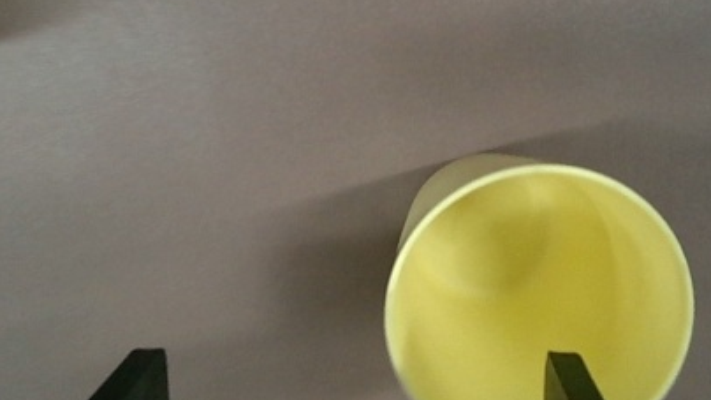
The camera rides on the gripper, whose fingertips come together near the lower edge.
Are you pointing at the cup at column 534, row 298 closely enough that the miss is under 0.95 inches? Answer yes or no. no
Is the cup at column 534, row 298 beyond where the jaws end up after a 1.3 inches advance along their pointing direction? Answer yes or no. yes
